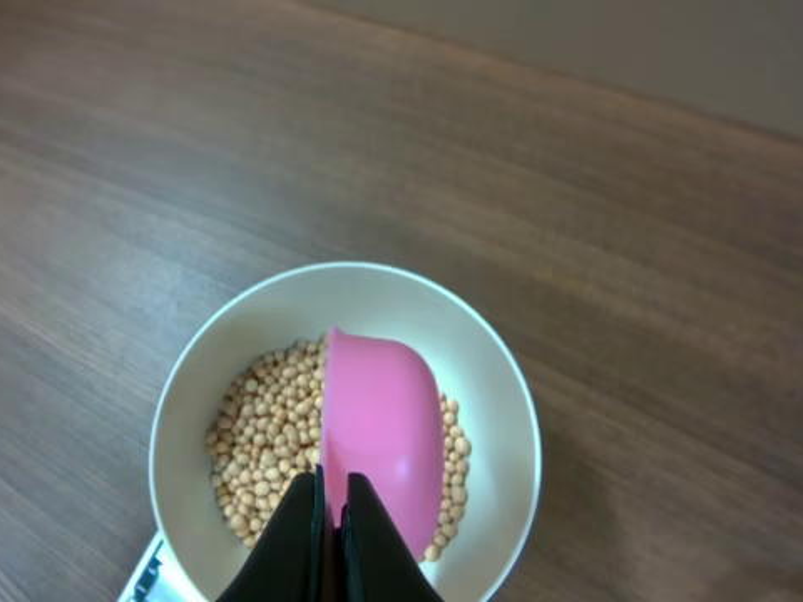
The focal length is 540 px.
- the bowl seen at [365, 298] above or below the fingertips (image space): above
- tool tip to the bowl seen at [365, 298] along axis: 18.4 centimeters
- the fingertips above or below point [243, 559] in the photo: above
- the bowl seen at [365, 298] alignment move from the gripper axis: 1.6 centimeters right, 4.5 centimeters down
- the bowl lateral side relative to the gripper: right
